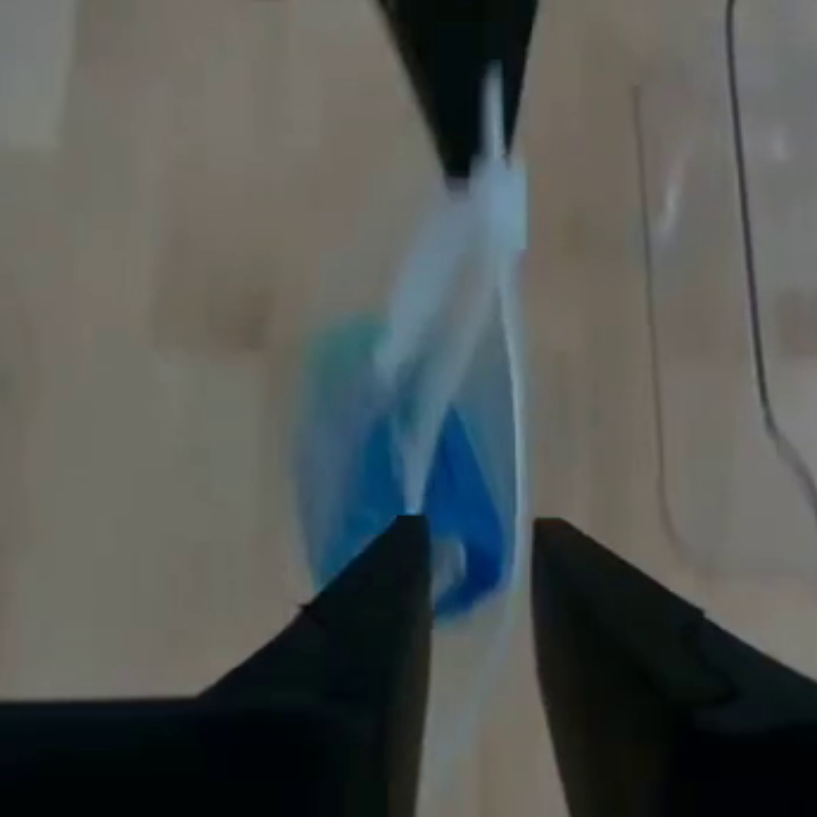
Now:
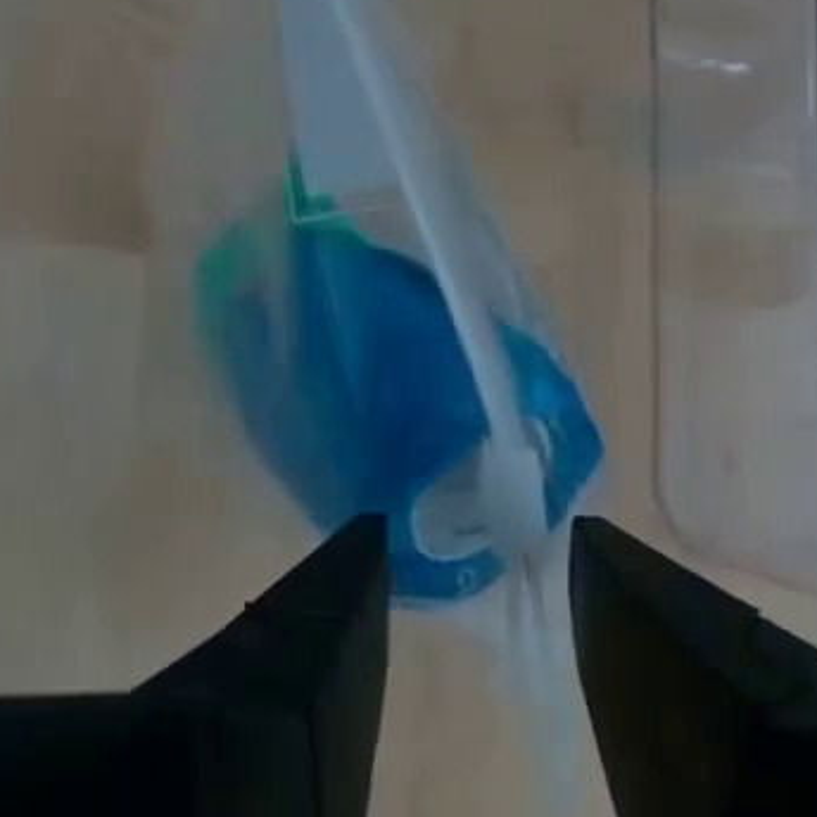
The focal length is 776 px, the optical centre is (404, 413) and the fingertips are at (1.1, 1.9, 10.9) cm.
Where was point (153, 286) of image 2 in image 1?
[270, 378]
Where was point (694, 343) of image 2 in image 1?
[683, 397]
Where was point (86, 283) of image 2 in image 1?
[222, 378]
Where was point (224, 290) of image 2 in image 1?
[322, 379]
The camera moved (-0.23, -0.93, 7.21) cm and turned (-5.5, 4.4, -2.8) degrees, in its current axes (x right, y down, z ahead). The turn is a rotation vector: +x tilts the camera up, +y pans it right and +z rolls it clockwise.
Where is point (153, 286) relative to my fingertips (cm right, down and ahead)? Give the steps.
Same point in image 1: (270, 378)
Lens distortion: small
Corrected for the turn = (270, 378) rotated by (5.5, -4.4, 2.8) degrees = (210, 293)
Shift in x = 210 − 153 = 57 px
Pixels from centre = 210 − 404 = -194 px
Depth = (focal length × move right − pixels from centre × move ahead) / shift = (776 × (-0.23) − (-194) × 7.21) / 57 = (-178.48 − (-1398.74)) / 57 = 1220.26 / 57 = 21.4 cm
Right of the camera = (x − centre x) × depth / focal length = (153 − 404) × 21.4 / 776 = -6.9 cm
Down from the camera = (y − centre y) × depth / focal length = (286 − 413) × 21.4 / 776 = -3.5 cm
From the fingertips = (right, down, depth) − fingertips = (-6.9, -3.5, 21.4) − (1.1, 1.9, 10.9) = (-8.0, -5.4, 10.5) cm
Between the fingers? no
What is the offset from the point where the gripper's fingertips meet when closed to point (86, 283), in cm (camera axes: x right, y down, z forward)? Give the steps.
Same point in image 1: (222, 378)
Lens distortion: small
Corrected for the turn = (222, 378) rotated by (5.5, -4.4, 2.8) degrees = (160, 291)
Shift in x = 160 − 86 = 74 px
Pixels from centre = 160 − 404 = -244 px
Depth = (focal length × move right − pixels from centre × move ahead) / shift = (776 × (-0.23) − (-244) × 7.21) / 74 = (-178.48 − (-1759.24)) / 74 = 1580.76 / 74 = 21.4 cm
Right of the camera = (x − centre x) × depth / focal length = (86 − 404) × 21.4 / 776 = -8.8 cm
Down from the camera = (y − centre y) × depth / focal length = (283 − 413) × 21.4 / 776 = -3.6 cm
From the fingertips = (right, down, depth) − fingertips = (-8.8, -3.6, 21.4) − (1.1, 1.9, 10.9) = (-9.9, -5.5, 10.5) cm
Between the fingers? no
